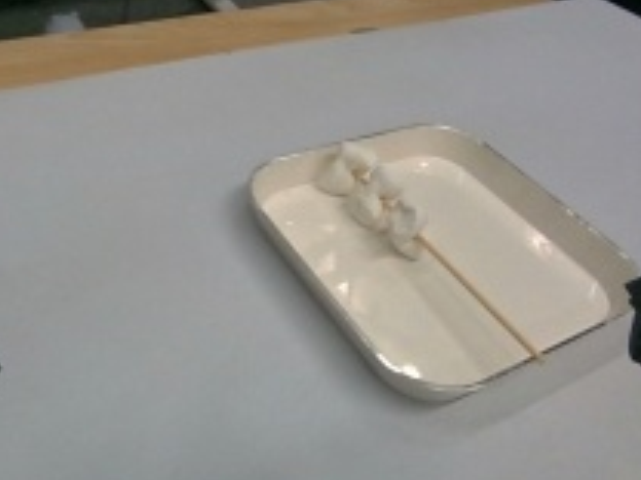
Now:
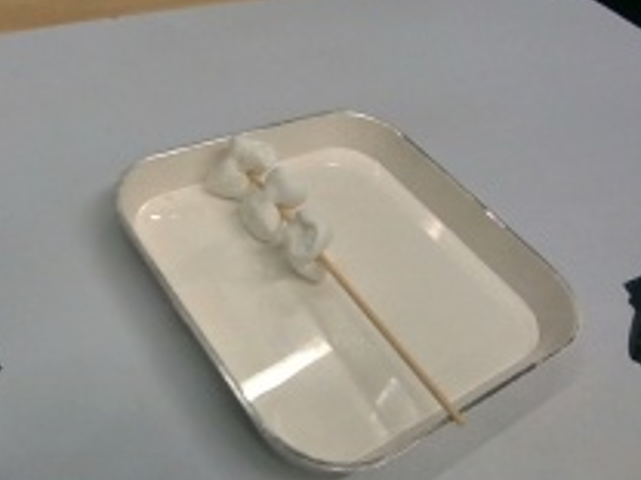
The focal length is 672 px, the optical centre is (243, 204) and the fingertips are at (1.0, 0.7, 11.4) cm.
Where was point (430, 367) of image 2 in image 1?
[517, 322]
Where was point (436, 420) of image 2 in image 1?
[522, 358]
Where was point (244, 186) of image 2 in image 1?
[351, 183]
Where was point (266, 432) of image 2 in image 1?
[383, 368]
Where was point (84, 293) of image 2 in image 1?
[227, 266]
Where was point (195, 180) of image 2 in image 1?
[309, 179]
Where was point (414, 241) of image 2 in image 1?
[498, 229]
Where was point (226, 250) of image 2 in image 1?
[339, 235]
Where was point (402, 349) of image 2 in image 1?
[493, 309]
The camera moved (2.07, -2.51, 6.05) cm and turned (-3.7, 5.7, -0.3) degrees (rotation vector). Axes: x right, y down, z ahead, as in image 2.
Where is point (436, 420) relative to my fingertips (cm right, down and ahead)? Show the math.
Same point in image 1: (522, 358)
Lens distortion: small
With the camera's turn undone = (522, 358) rotated by (3.7, -5.7, 0.3) degrees = (443, 310)
Disparity in y = 310 − 420 = -110 px
Pixels from centre = 310 − 204 = 106 px
Depth = (focal length × move down − pixels from centre × move ahead) / disparity = (672 × (-2.51) − 106 × 6.05) / (-110) = (-1686.72 − 641.3) / (-110) = -2328.02 / (-110) = 21.2 cm
Right of the camera = (x − centre x) × depth / focal length = (436 − 243) × 21.2 / 672 = 6.1 cm
Down from the camera = (y − centre y) × depth / focal length = (420 − 204) × 21.2 / 672 = 6.8 cm
Offset = (right, down, depth) − fingertips = (6.1, 6.8, 21.2) − (1.0, 0.7, 11.4) = (5.1, 6.1, 9.8) cm
Between the fingers? no
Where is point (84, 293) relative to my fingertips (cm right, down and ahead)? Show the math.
Same point in image 1: (227, 266)
Lens distortion: small
With the camera's turn undone = (227, 266) rotated by (3.7, -5.7, 0.3) degrees = (160, 222)
Disparity in x = 160 − 84 = 76 px
Pixels from centre = 160 − 243 = -83 px
Depth = (focal length × move right − pixels from centre × move ahead) / disparity = (672 × 2.07 − (-83) × 6.05) / 76 = (1391.04 − (-502.15)) / 76 = 1893.19 / 76 = 24.9 cm
Right of the camera = (x − centre x) × depth / focal length = (84 − 243) × 24.9 / 672 = -5.9 cm
Down from the camera = (y − centre y) × depth / focal length = (293 − 204) × 24.9 / 672 = 3.3 cm
Offset = (right, down, depth) − fingertips = (-5.9, 3.3, 24.9) − (1.0, 0.7, 11.4) = (-6.9, 2.6, 13.5) cm
Between the fingers? no
